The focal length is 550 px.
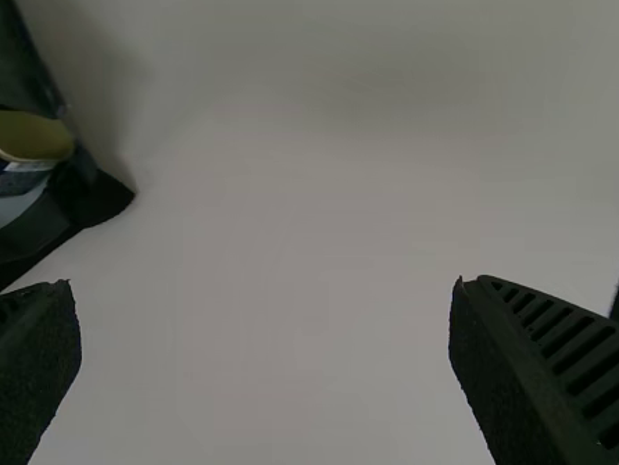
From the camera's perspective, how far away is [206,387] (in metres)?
0.309

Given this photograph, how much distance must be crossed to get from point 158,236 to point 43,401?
23.9cm

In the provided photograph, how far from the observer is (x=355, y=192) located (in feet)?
1.017

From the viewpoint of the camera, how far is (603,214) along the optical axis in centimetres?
28.1

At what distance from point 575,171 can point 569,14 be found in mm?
88

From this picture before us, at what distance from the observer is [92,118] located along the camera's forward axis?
0.354 m

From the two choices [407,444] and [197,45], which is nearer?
[407,444]

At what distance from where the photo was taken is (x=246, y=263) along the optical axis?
1.038 ft

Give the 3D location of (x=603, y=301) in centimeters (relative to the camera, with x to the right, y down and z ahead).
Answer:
(14.8, 3.5, 27.4)

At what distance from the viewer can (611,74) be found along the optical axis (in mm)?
292

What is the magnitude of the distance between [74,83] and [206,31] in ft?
0.314

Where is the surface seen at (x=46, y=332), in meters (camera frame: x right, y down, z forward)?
(-0.049, 0.019, 0.100)

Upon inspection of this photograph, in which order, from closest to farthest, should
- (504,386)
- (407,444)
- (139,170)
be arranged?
(504,386), (407,444), (139,170)

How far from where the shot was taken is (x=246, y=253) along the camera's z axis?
317 millimetres

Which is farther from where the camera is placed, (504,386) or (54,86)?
(54,86)

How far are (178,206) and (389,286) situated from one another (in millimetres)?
135

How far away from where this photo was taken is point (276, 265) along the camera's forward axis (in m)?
0.312

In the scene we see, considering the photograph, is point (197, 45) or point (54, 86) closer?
point (54, 86)

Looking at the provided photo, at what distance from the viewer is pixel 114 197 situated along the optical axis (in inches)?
13.10

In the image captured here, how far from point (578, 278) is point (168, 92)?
26.1 centimetres

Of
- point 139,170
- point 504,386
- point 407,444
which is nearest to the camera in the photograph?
point 504,386

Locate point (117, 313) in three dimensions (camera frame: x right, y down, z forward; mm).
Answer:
(-117, 49, 328)

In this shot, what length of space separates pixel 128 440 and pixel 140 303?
0.266 feet
